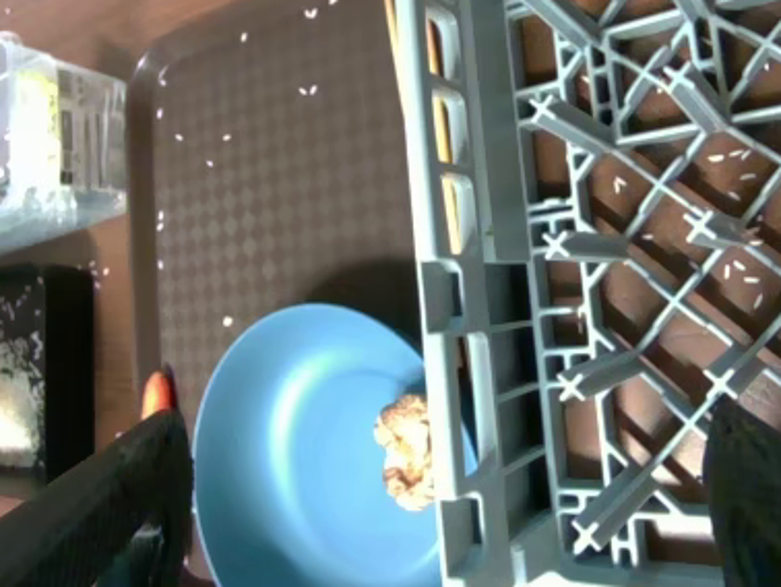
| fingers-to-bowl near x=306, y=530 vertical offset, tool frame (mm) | down by 276 |
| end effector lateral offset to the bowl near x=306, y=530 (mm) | left by 93 |
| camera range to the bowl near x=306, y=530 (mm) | 412 |
